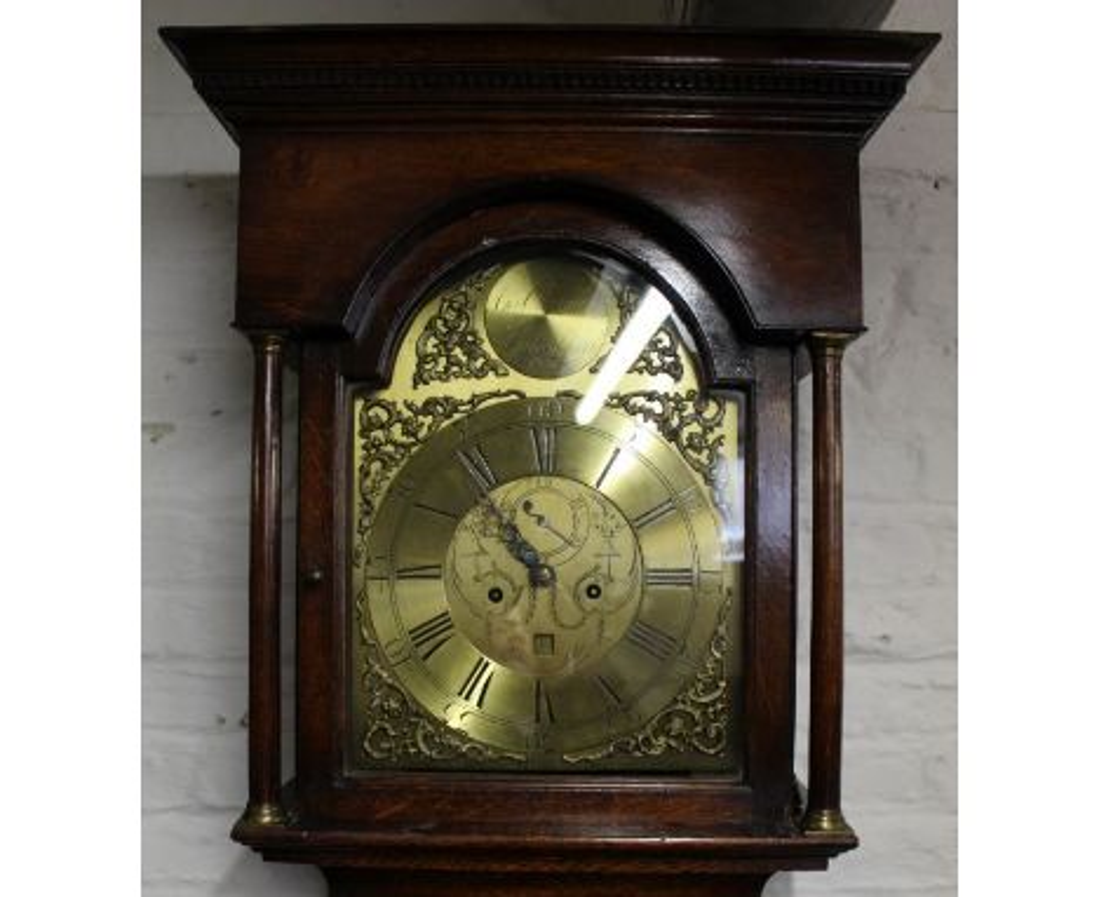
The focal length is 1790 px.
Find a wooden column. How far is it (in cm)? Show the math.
Position in the image: (827, 585)
Edges: (827, 336), (827, 830)
Apparent span = 830 − 336 = 494 px
Real span ≈ 39.3 cm
Distance = focal length × real span ÷ apparent span = 1790 × 39.3 ÷ 494 = 142.4 cm
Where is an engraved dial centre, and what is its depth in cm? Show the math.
Position in the image: (545, 581)
Edges: (531, 477), (557, 675)
Apparent span = √((557 − 531)² + (675 − 477)²) = 200 px
Real span ≈ 16.1 cm
Distance = focal length × real span ÷ apparent span = 1790 × 16.1 ÷ 200 = 144.1 cm
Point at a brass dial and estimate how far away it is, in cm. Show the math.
Position in the image: (543, 534)
Edges: (543, 769), (548, 252)
Apparent span = √((548 − 543)² + (769 − 252)²) = 517 px
Real span ≈ 42.0 cm
Distance = focal length × real span ÷ apparent span = 1790 × 42.0 ÷ 517 = 145.4 cm
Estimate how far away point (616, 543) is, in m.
1.452
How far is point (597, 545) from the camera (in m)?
1.452
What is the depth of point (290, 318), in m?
1.424
